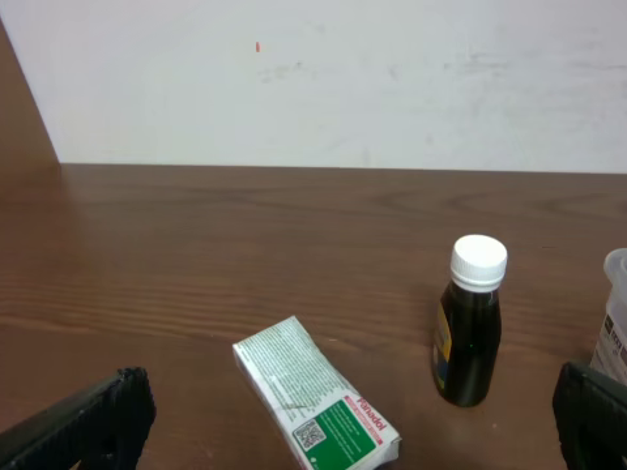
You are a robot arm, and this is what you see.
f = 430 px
<question>Is the small dark bottle less than 310 millimetres from where the fingers end?</question>
<answer>yes</answer>
<question>How far must the end effector move forward until its tips are level with the green-and-white carton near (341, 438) in millimetres?</question>
<answer>Roughly 86 millimetres ahead of the tips.</answer>
<question>In the eye-in-hand camera, how far vertically is the green-and-white carton from the gripper's approach line in millimetres?</question>
<answer>Go 126 millimetres down.</answer>
